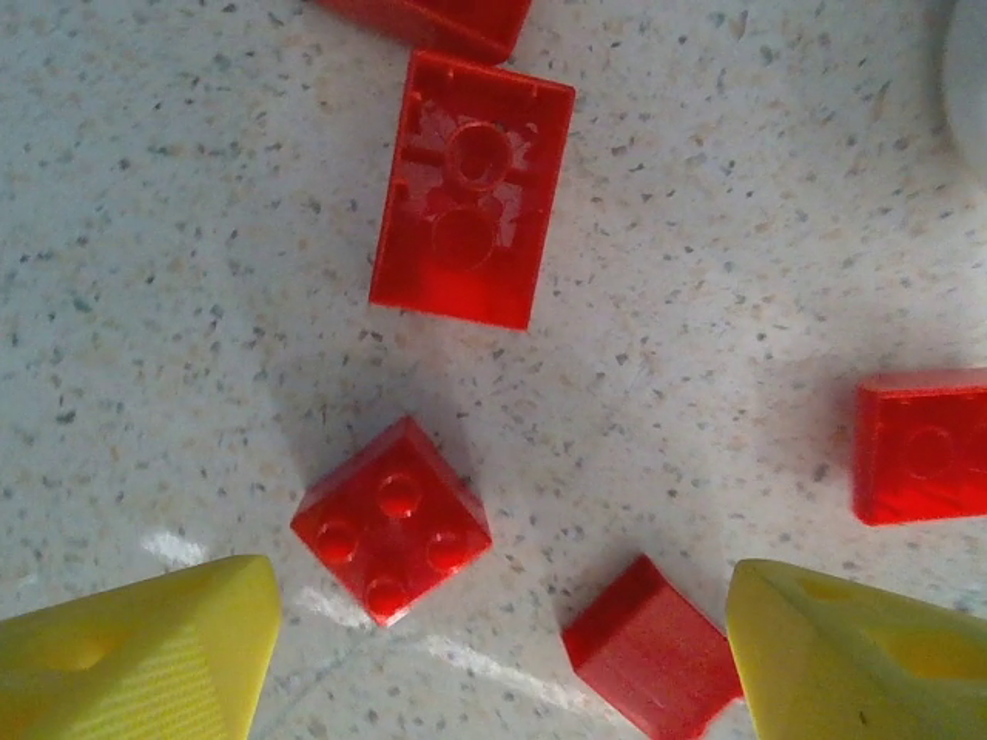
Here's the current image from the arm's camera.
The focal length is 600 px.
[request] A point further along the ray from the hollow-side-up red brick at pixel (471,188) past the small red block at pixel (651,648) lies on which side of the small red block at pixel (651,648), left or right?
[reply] right
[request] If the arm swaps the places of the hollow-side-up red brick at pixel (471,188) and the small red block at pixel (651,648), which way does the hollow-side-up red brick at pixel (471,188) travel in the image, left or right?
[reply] right
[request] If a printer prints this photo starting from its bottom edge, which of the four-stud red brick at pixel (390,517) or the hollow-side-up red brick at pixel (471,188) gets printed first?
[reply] the four-stud red brick
